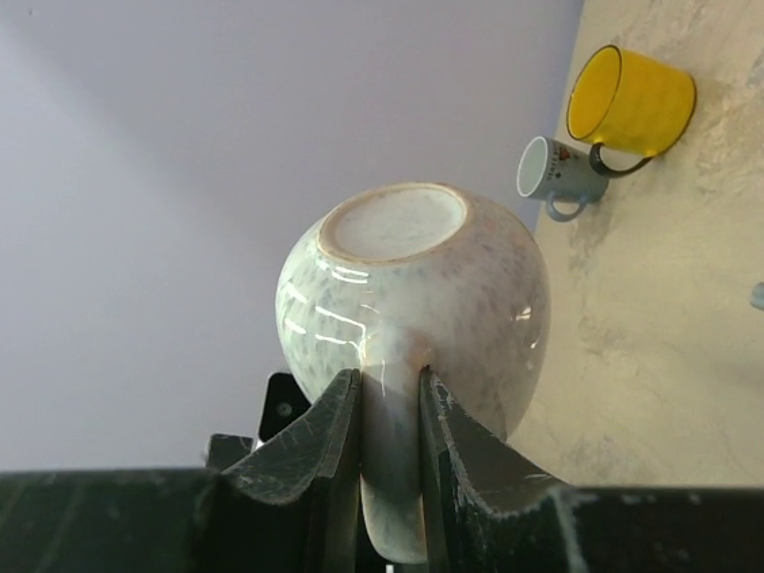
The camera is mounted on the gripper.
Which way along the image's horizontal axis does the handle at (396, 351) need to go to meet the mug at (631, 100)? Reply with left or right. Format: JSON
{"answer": "right"}
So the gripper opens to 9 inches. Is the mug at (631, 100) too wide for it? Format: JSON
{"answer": false}
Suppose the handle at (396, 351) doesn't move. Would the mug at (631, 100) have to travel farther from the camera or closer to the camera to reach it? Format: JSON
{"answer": "closer"}
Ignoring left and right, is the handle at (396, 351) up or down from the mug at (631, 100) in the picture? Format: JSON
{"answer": "down"}
